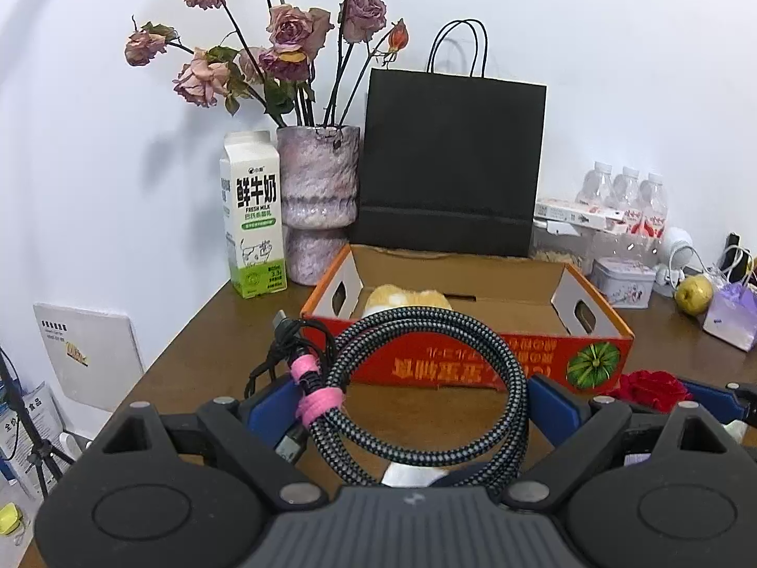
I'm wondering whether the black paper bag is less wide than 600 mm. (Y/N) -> Y
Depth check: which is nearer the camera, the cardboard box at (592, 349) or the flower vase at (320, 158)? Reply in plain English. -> It's the cardboard box.
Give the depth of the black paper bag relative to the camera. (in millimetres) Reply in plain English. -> Approximately 517 mm.
